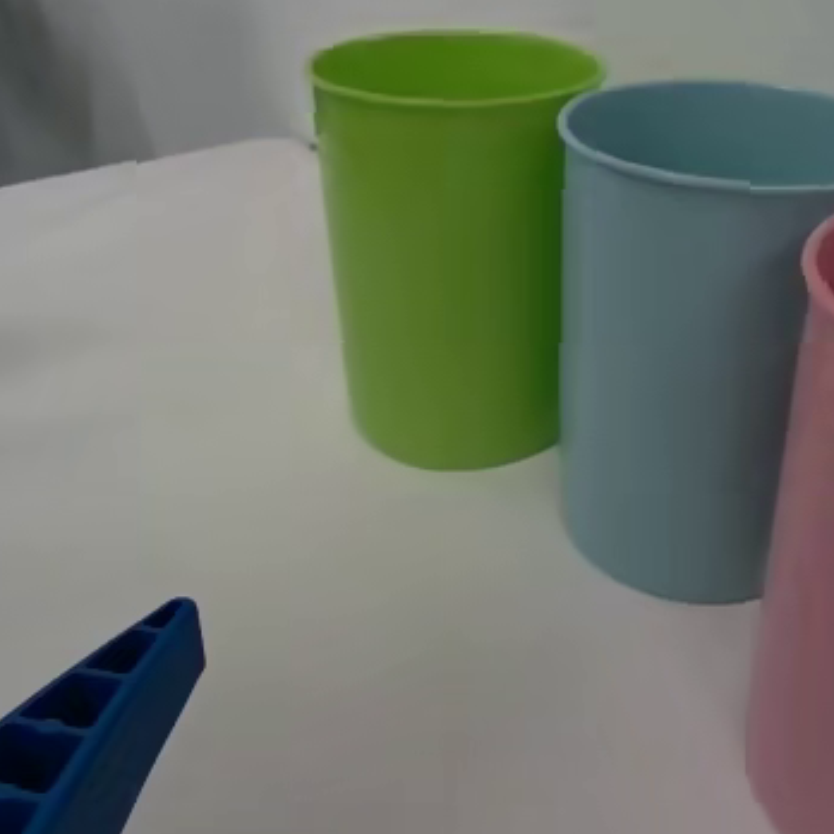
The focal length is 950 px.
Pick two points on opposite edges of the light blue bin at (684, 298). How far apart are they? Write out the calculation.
True span ≈ 26.3 cm
Edges: (588, 557), (755, 85)
Apparent span = √((755 − 588)² + (557 − 85)²) = 501 px
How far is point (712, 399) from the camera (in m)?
0.41
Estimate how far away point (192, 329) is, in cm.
70.4
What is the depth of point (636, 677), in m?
0.43
